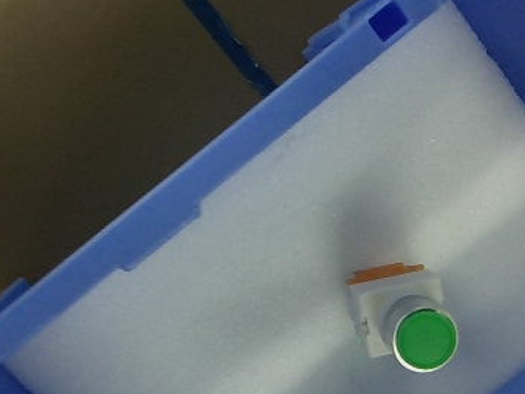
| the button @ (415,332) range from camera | 31.0 cm |
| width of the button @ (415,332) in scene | 2.9 cm |
